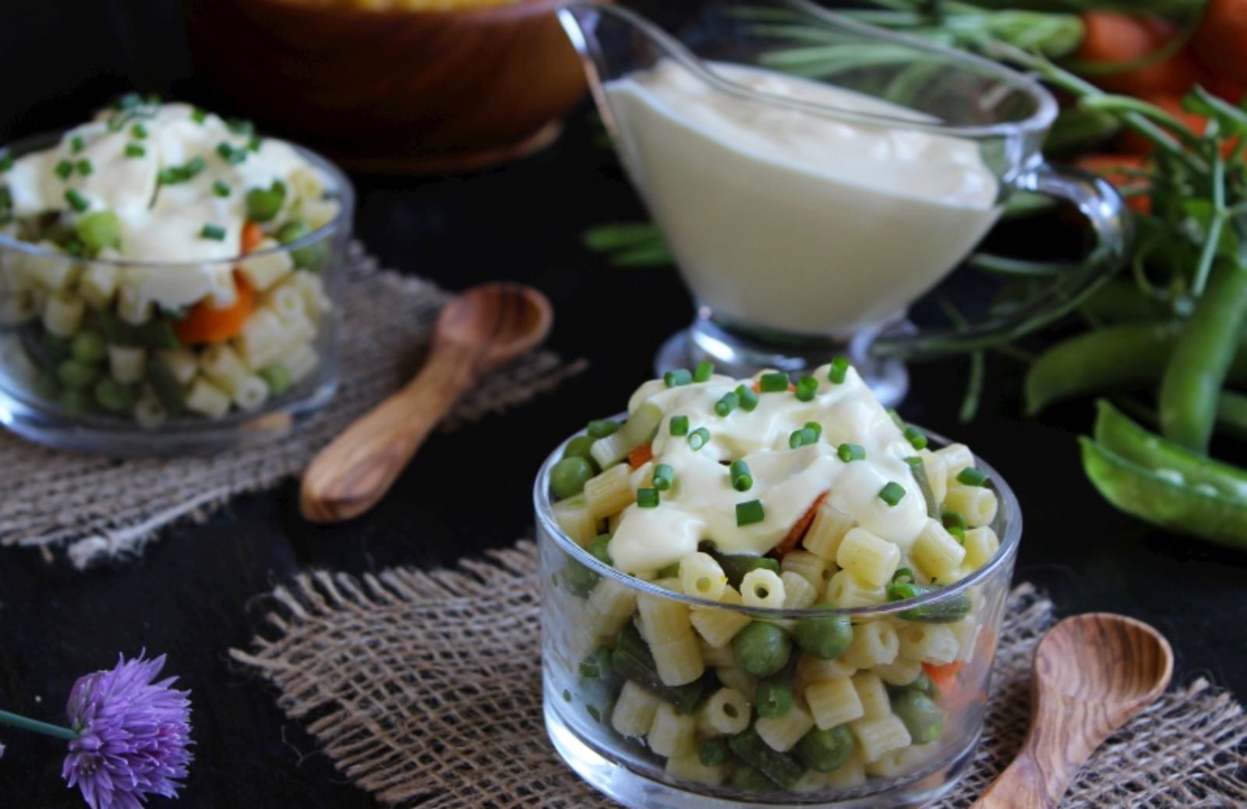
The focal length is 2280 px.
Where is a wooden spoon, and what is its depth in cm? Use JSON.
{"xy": [424, 398], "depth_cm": 58.5}
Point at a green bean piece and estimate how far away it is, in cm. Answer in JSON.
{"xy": [648, 672], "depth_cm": 42.5}
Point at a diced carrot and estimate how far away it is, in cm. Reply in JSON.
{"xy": [217, 318], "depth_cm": 54.5}
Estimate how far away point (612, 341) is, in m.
0.633
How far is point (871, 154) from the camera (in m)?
0.567
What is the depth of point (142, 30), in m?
0.850
